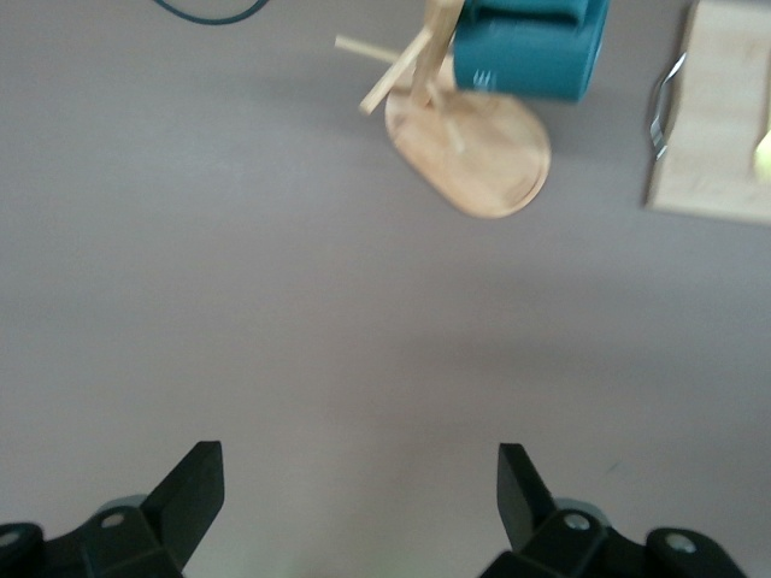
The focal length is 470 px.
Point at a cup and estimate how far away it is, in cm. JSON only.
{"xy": [524, 55], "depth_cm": 33.0}
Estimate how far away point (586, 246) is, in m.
0.600
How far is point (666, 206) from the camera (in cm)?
57.8
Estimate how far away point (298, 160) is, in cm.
57.9
